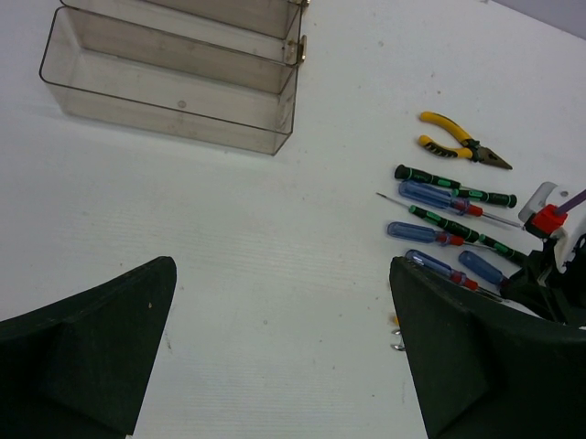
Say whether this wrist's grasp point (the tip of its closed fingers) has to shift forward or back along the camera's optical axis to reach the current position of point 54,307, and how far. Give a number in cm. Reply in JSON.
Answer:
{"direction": "back", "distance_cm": 5.8}

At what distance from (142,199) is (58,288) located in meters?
0.11

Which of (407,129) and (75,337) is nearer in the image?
(75,337)

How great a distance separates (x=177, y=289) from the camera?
0.35 meters

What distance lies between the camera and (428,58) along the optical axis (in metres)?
0.51

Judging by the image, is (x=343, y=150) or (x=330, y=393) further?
(x=343, y=150)

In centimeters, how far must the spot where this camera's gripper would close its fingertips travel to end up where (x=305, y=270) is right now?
24.8

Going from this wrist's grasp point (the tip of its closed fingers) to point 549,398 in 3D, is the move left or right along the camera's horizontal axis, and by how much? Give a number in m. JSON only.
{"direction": "right", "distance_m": 0.048}

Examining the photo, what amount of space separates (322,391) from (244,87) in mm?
347

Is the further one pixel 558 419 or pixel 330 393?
pixel 330 393

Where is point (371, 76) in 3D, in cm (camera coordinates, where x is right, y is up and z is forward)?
(10.1, 19.8, 47.6)

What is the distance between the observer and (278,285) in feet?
1.25

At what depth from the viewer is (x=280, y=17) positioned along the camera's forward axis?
1.390 feet

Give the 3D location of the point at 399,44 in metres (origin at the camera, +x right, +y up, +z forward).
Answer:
(0.148, 0.255, 0.503)

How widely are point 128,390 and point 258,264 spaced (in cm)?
27.2

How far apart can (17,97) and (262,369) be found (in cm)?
35.8

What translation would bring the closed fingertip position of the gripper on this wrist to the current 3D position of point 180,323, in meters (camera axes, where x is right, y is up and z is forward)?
(-0.106, -0.080, 0.197)

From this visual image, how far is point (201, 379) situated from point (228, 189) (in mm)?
192

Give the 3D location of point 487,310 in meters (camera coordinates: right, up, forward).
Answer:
(0.047, -0.021, 0.086)

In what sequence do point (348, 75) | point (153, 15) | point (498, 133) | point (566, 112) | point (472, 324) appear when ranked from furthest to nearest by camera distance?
point (566, 112) → point (498, 133) → point (348, 75) → point (153, 15) → point (472, 324)

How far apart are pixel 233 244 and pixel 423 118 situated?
0.31 meters

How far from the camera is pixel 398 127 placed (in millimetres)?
472

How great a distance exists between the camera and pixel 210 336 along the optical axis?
1.155 feet

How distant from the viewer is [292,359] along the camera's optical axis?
37.2 centimetres

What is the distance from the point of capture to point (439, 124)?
490mm

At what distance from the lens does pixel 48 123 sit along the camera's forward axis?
34.6cm

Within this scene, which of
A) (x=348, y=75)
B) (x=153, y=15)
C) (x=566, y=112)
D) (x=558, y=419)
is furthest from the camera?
(x=566, y=112)
